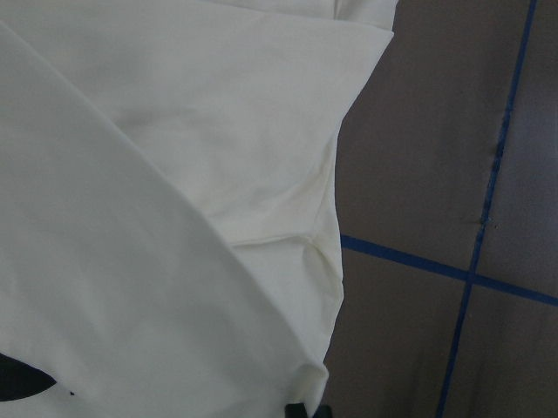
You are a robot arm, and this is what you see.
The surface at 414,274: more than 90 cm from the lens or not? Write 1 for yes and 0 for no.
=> 0
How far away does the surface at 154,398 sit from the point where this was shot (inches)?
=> Roughly 7.9 in.
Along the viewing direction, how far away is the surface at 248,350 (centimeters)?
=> Roughly 18.3 cm.
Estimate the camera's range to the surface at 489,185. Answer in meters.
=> Roughly 0.397 m.
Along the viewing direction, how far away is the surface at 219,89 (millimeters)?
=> Roughly 243 mm.
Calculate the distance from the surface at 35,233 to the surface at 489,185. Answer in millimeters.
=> Roughly 384 mm.
